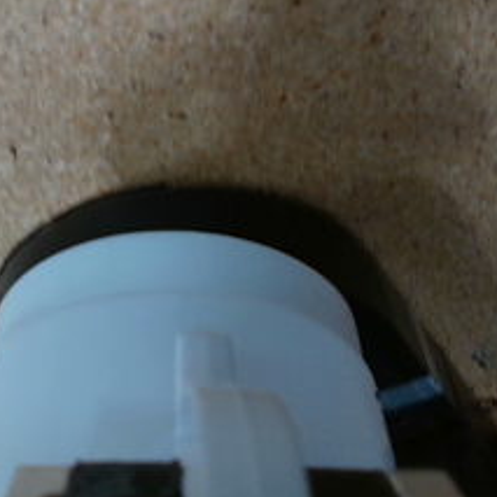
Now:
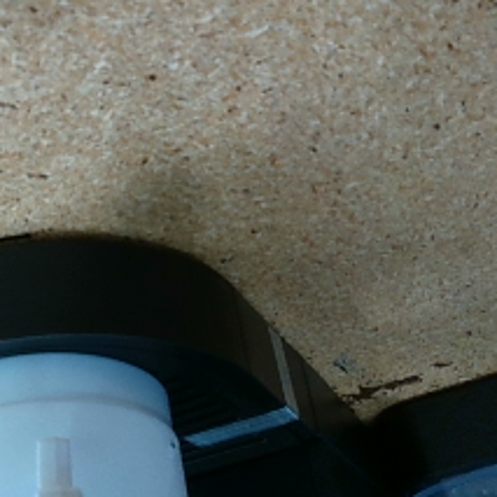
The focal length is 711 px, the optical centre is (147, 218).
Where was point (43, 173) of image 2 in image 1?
[183, 113]
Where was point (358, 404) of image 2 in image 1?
[496, 413]
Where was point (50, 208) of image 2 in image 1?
[186, 154]
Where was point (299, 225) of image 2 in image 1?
[441, 177]
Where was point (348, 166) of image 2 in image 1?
[493, 107]
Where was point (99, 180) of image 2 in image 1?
[236, 121]
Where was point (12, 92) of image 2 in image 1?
[162, 20]
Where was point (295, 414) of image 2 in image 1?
[438, 386]
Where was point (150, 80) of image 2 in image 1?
[294, 5]
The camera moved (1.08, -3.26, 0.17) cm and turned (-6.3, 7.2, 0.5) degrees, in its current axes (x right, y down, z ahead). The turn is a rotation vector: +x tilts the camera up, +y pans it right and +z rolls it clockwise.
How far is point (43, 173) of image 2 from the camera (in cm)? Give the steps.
In image 1: (183, 113)
Lens distortion: small
Corrected for the turn = (183, 113) rotated by (6.3, -7.2, -0.5) degrees = (92, 31)
Parallax in y = 31 - 173 = -142 px
Pixels from centre = 31 - 218 = -187 px
Depth = (focal length * move down - pixels from centre * move ahead) / parallax = (711 * (-3.26) - (-187) * 0.17) / (-142) = (-2317.86 - (-31.79)) / (-142) = -2286.07 / (-142) = 16.1 cm
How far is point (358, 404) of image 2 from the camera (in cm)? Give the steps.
In image 1: (496, 413)
Lens distortion: small
Corrected for the turn = (496, 413) rotated by (6.3, -7.2, -0.5) degrees = (386, 321)
Parallax in y = 321 - 404 = -83 px
Pixels from centre = 321 - 218 = 103 px
Depth = (focal length * move down - pixels from centre * move ahead) / parallax = (711 * (-3.26) - 103 * 0.17) / (-83) = (-2317.86 - 17.51) / (-83) = -2335.37 / (-83) = 28.1 cm
